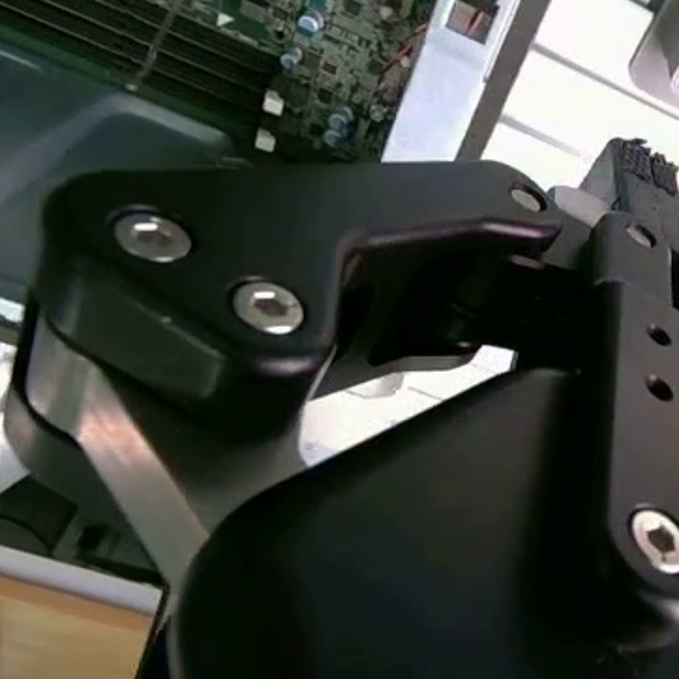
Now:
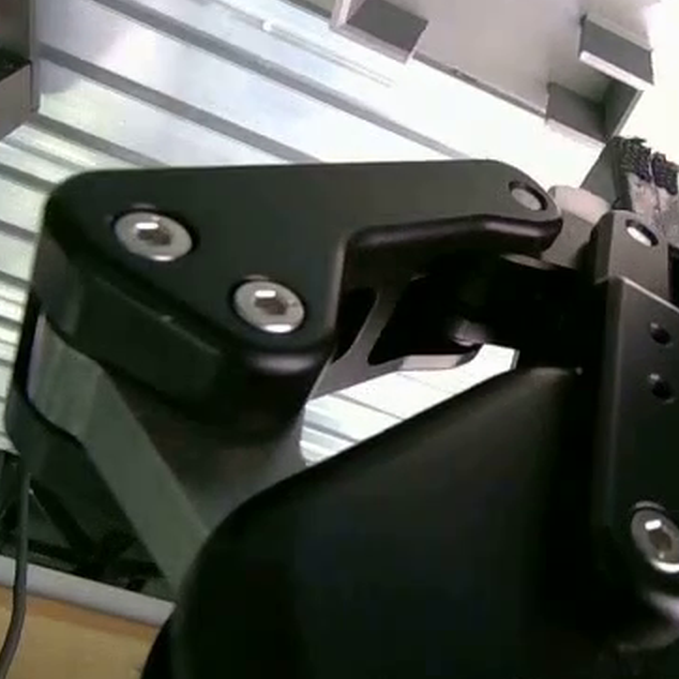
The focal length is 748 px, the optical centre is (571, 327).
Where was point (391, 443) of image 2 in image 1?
on the gripper
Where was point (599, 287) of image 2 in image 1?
on the gripper
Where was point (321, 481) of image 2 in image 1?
on the gripper
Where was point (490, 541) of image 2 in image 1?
on the gripper
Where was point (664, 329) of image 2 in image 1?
on the gripper
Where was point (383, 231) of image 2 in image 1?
on the gripper
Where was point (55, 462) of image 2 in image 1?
on the gripper
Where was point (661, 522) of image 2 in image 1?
on the gripper
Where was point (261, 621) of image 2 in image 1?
on the gripper
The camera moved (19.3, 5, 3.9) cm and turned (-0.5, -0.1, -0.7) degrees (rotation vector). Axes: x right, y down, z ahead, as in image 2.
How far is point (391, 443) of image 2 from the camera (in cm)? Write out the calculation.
Same point in image 1: it moves with the camera, so can't triangulate
Depth ≈ 7.5 cm
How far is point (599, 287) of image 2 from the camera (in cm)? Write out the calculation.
Same point in image 1: it moves with the camera, so can't triangulate
Depth ≈ 11.1 cm
